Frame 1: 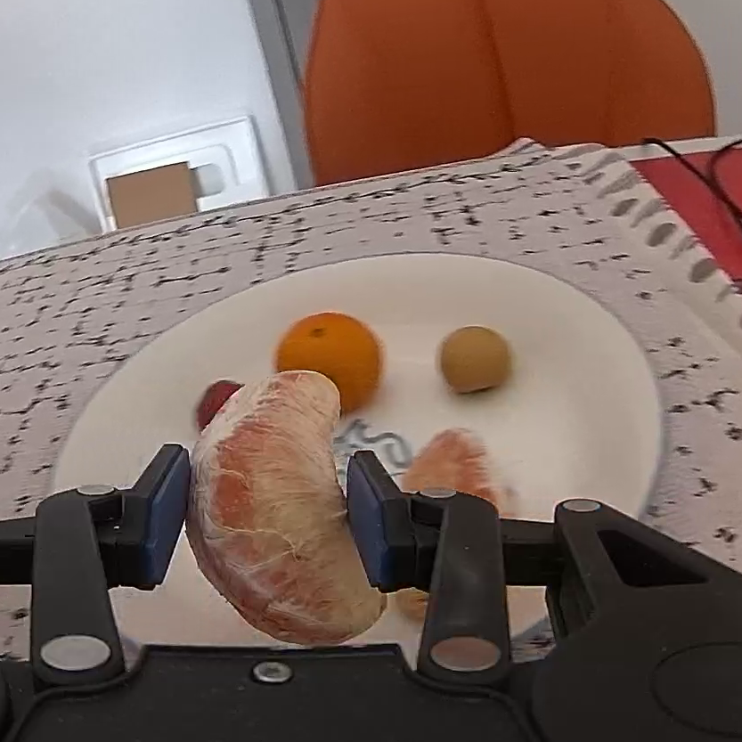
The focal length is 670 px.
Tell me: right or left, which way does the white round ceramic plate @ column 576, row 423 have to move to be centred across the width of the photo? Left.
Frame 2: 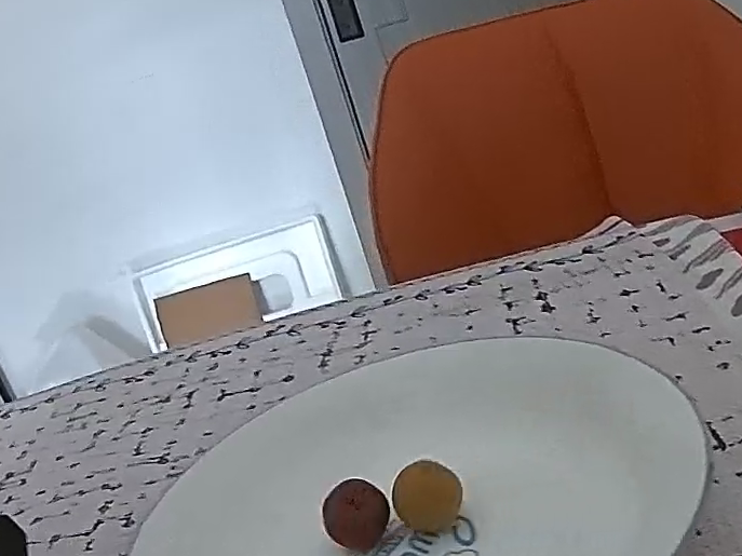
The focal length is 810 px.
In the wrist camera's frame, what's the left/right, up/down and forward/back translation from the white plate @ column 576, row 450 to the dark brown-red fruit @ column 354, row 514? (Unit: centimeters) 8 centimeters left, 2 centimeters down, 1 centimeter back.
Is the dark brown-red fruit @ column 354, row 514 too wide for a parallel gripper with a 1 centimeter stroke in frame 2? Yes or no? Yes.
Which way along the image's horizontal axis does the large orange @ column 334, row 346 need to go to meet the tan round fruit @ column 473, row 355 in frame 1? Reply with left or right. Right.
